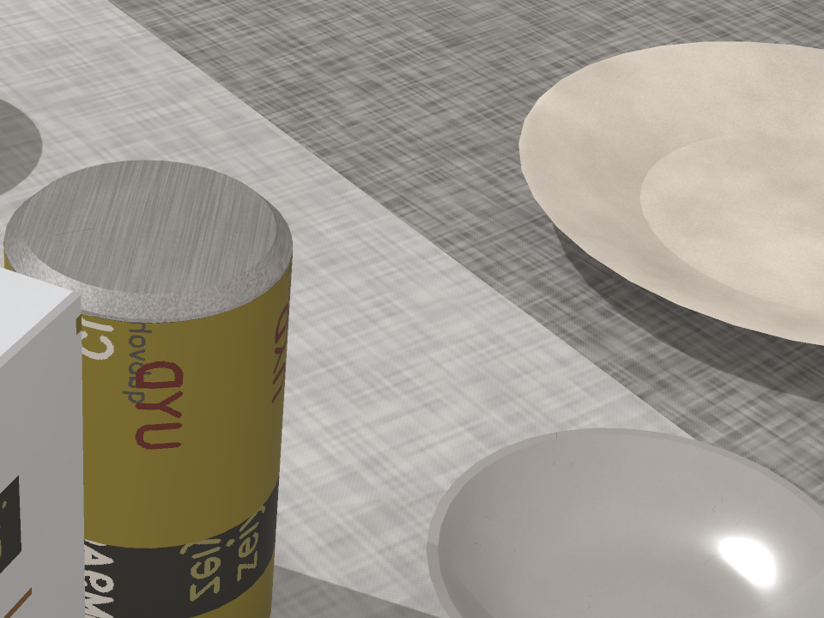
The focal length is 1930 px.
- What's the z-distance of the spot at pixel (670, 93) from the camera? Roughly is fine.
- The range from the camera to the spot at pixel (670, 93) is 761 mm.
- I need to know if the spot at pixel (487, 479) is closer than 700 mm to the camera.
- yes
- Depth of the spot at pixel (641, 172) from the viewer? Roughly is fine.
- The spot at pixel (641, 172) lies at roughly 723 mm from the camera.
- Depth check: which is nearer the camera, the spot at pixel (670, 83) or the can at (171, 378)?
- Looking at the spot at pixel (670, 83) and the can at (171, 378), the camera sits closer to the can at (171, 378).
- What is the distance between the camera and the spot at pixel (141, 52)? Roughly is fine.
- From the lens, the spot at pixel (141, 52) is about 778 mm away.
- Let me know the depth of the spot at pixel (488, 588). Roughly is fine.
- In this image, the depth of the spot at pixel (488, 588) is roughly 519 mm.
- How far is the can at (171, 378) located from the spot at pixel (670, 83)? Roughly is fine.
- The Euclidean distance from the can at (171, 378) to the spot at pixel (670, 83) measures 385 mm.
